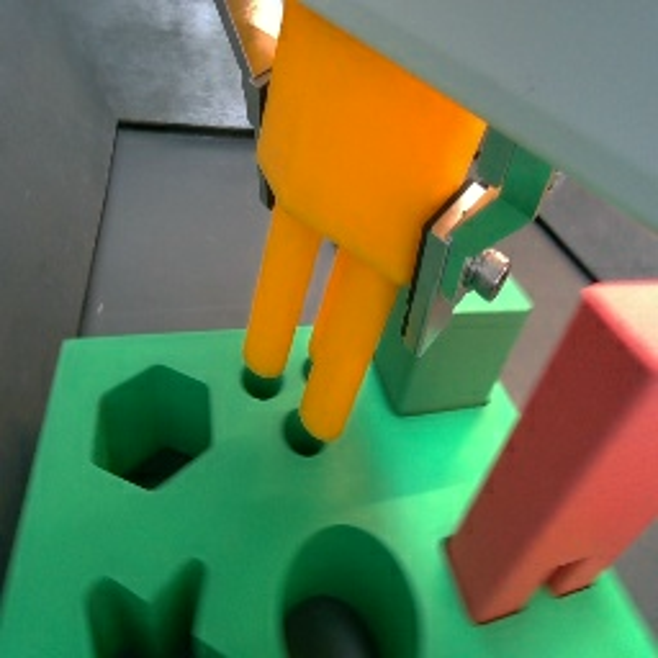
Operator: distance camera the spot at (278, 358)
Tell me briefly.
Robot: I'd estimate 213 mm.
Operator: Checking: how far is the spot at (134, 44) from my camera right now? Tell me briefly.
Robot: It's 456 mm away.
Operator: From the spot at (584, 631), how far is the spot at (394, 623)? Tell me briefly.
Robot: Somewhere around 73 mm.
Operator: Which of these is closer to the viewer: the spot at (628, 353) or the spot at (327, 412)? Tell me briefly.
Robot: The nearer one is the spot at (628, 353).
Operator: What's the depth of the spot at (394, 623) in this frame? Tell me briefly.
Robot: Depth: 166 mm.
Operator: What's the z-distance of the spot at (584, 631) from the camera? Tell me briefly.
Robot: I'd estimate 154 mm.
